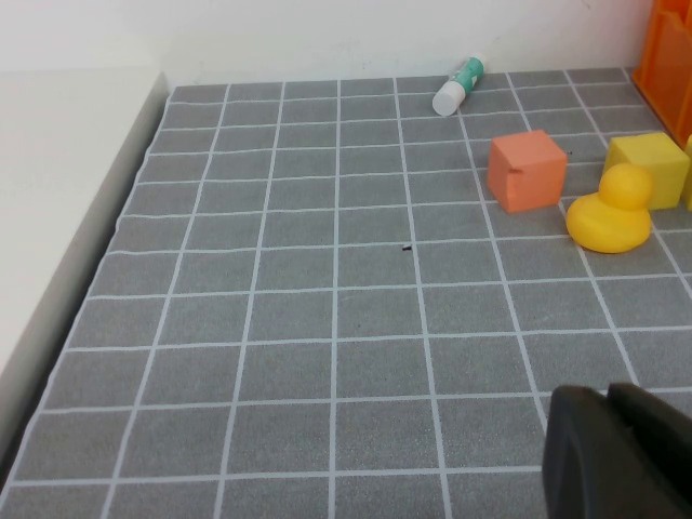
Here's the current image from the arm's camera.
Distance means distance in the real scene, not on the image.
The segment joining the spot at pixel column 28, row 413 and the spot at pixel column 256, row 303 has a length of 0.129 meters.
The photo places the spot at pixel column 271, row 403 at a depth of 0.315 meters.
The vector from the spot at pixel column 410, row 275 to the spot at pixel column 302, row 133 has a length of 0.186 meters.
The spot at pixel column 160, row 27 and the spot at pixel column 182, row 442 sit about 0.397 meters from each other.
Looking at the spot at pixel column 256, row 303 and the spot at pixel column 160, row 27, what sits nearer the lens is the spot at pixel column 256, row 303.
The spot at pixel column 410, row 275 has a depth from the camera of 0.379 meters.
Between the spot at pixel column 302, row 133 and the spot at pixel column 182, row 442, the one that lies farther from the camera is the spot at pixel column 302, row 133.
